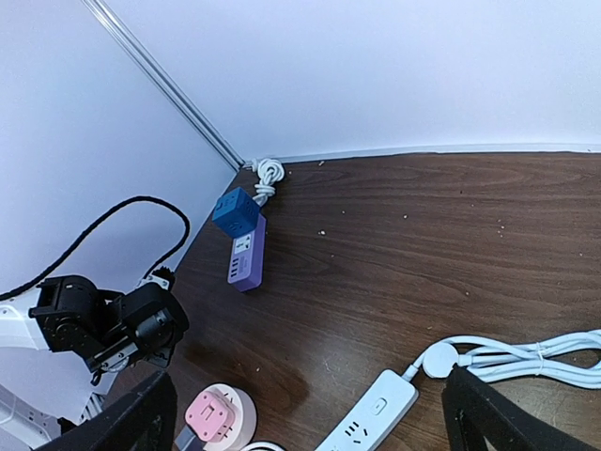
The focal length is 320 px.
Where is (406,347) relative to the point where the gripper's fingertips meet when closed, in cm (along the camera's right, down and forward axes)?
(11.4, 8.7, 24.2)

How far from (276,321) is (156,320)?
19.2 centimetres

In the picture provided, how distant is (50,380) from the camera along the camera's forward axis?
0.50 metres

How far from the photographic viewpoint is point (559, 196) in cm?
32.5

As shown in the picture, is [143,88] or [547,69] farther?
[143,88]

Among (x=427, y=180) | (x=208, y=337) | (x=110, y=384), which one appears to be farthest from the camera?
(x=110, y=384)

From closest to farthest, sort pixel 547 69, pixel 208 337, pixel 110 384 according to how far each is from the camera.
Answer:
pixel 547 69 < pixel 208 337 < pixel 110 384

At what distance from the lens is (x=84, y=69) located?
0.54 metres

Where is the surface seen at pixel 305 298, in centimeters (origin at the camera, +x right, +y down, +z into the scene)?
(0.1, 10.9, 45.5)

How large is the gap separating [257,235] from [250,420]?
31.8 centimetres

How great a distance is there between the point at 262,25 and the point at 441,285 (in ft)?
1.60

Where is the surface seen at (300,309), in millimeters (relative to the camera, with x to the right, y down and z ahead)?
(-6, 124, 448)

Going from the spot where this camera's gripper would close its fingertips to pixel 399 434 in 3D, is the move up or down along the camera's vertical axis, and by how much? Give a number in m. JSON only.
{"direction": "down", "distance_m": 0.166}

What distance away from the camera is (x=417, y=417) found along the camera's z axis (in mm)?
276

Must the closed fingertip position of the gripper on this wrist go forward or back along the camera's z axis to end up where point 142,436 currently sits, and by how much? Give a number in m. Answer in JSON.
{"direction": "back", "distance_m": 0.021}

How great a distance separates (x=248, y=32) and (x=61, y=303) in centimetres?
50.7

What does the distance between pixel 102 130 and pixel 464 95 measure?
719mm

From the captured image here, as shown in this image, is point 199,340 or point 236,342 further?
point 199,340

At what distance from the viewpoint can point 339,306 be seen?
417 millimetres

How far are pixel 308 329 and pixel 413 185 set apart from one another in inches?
10.57

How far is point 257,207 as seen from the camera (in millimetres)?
589

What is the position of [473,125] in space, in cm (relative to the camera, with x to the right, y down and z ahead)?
(26.7, -15.5, 44.1)

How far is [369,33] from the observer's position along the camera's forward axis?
1.327 ft

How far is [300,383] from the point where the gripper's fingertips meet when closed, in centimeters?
31.8

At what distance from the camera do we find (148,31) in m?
0.57

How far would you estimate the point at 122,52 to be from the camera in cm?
60.5

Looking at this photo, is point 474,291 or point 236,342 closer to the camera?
point 474,291
